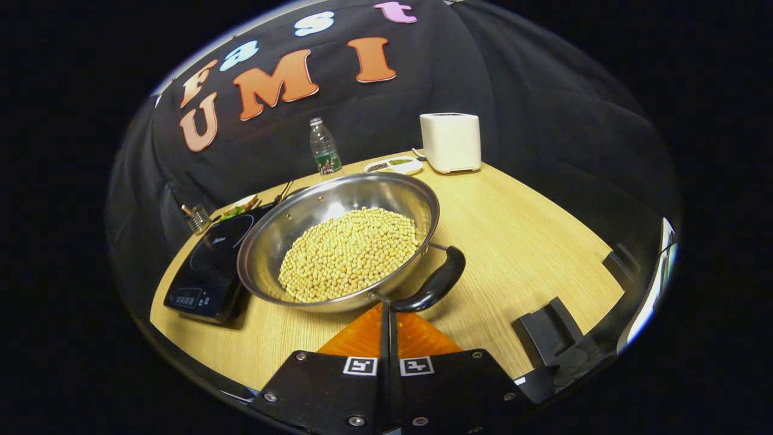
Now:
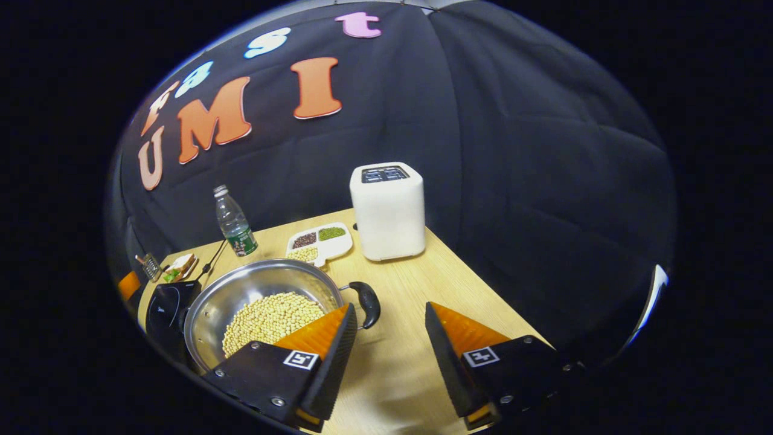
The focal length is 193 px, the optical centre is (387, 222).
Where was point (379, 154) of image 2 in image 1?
[431, 110]
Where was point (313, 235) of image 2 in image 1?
[384, 164]
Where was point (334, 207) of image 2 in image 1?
[393, 151]
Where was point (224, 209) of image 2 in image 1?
[318, 135]
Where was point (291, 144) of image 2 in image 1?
[355, 101]
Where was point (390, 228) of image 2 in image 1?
[457, 147]
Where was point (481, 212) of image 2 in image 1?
[515, 165]
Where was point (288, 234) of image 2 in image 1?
[360, 166]
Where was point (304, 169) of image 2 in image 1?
[366, 122]
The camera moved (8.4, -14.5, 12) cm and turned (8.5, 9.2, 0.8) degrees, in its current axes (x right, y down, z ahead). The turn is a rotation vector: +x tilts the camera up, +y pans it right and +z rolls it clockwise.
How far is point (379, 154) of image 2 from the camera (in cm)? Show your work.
Same point in image 1: (431, 110)
Lens distortion: too large to triangulate
Estimated depth ≈ 64.5 cm
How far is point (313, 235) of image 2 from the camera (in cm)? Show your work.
Same point in image 1: (384, 164)
Lens distortion: too large to triangulate
Estimated depth ≈ 45.8 cm
